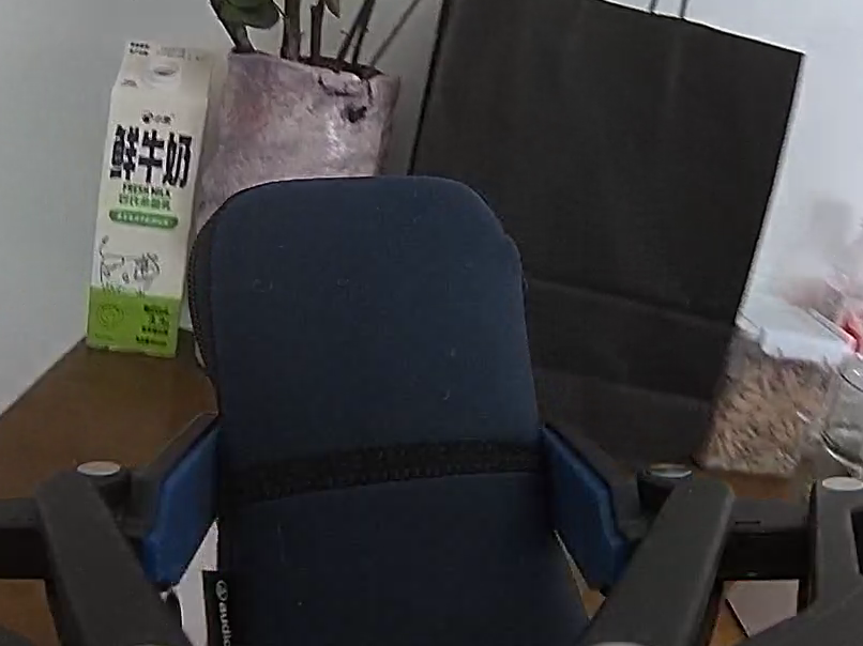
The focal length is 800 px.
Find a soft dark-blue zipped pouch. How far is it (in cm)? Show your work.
Pixel: (374, 377)
Opposite edges: (218, 438), (537, 405)
Size in the image = √((537 - 218)² + (438 - 405)²) = 321 px
True size ≈ 5.4 cm
Depth = focal length · true size / size in the image = 800 · 5.4 / 321 = 13.5 cm
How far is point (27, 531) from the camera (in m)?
0.089
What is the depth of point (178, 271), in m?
0.590
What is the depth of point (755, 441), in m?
0.574
